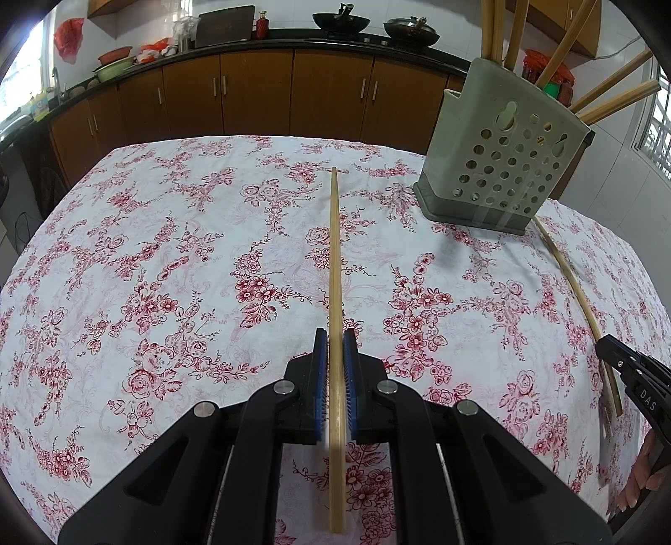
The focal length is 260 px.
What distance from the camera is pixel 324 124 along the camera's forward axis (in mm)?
1188

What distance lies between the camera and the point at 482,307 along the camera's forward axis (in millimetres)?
156

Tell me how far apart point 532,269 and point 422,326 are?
147 millimetres

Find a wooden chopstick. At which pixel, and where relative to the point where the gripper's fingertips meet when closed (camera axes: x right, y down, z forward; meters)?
(334, 260), offset (0.000, -0.042, 0.030)

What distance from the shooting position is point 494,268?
18.3 cm

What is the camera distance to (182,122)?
3.654ft

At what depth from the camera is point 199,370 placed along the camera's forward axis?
4.37 inches

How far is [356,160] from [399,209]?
3.53 inches

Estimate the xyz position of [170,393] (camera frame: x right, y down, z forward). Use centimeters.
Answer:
(-8.2, 6.1, 10.0)

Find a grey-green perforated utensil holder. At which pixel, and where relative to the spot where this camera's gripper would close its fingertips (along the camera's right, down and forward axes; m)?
(501, 167), offset (0.135, -0.120, 0.035)

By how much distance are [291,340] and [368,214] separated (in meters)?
0.121

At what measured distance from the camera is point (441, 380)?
0.402 feet

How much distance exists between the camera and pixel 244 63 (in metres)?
0.900

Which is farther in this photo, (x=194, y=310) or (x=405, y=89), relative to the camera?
(x=405, y=89)

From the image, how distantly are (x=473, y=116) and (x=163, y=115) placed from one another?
5.400 feet

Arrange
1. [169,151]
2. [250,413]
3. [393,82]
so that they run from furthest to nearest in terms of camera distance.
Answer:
[393,82], [169,151], [250,413]

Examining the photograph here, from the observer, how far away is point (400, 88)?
39.66 inches

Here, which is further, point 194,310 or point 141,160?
point 141,160

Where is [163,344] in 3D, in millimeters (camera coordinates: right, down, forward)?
(-94, 40, 115)
